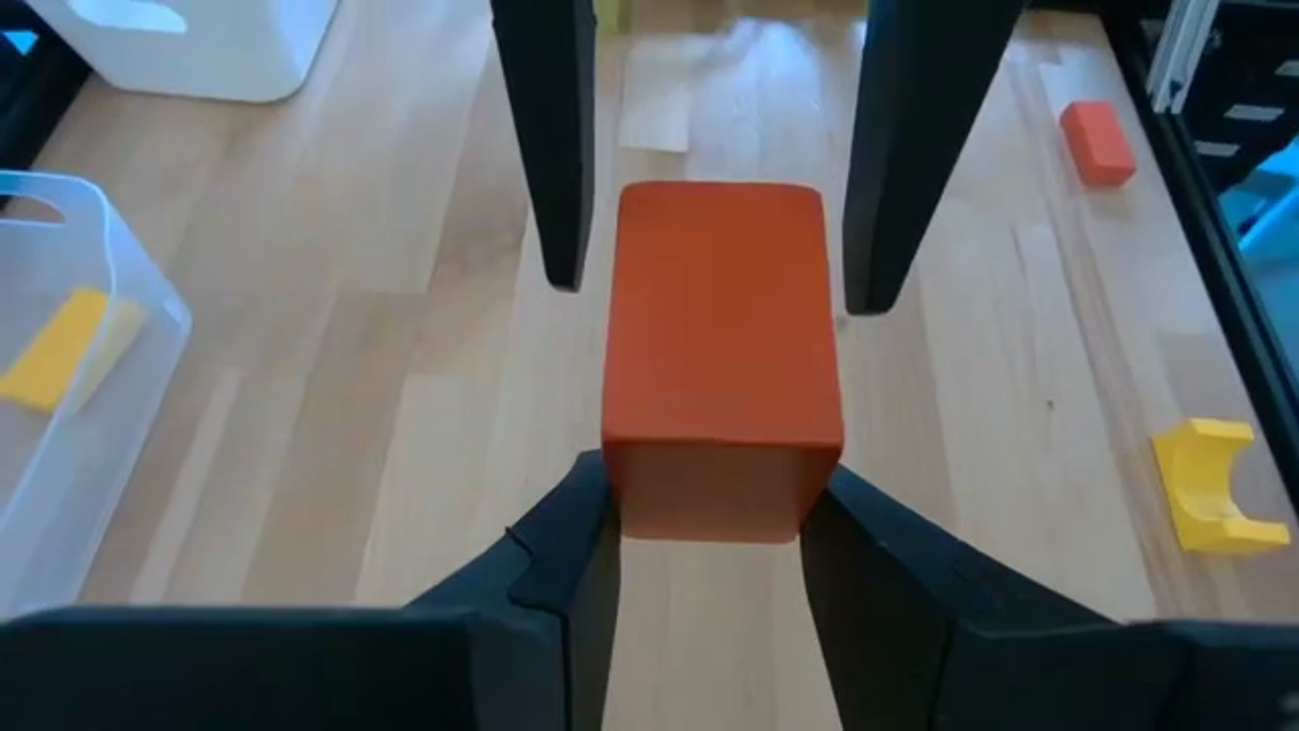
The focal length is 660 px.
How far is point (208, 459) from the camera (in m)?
0.309
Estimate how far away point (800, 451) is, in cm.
8.2
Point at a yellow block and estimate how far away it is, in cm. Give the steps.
Location: (1198, 449)
Edges: (1202, 420), (1238, 553)
Size in the image = √((1238 - 1202)² + (553 - 420)²) = 138 px
Physical size ≈ 6.5 cm
Distance = focal length · physical size / size in the image = 660 · 6.5 / 138 = 31.1 cm
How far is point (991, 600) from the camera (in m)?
0.061
